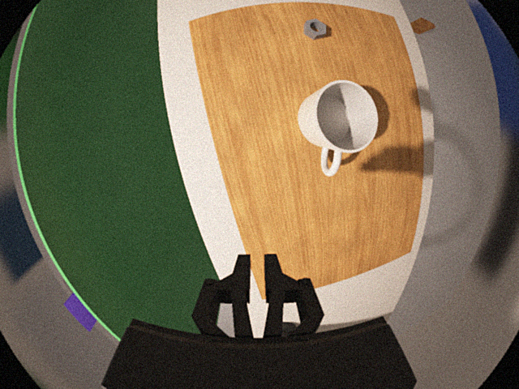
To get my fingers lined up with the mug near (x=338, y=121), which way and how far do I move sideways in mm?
Right 127 millimeters

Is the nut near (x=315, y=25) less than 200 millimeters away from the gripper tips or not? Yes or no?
No

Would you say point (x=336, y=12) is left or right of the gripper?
Right

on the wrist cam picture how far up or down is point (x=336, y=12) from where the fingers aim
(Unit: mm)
Up 321 millimeters

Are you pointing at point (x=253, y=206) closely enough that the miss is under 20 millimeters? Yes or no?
No

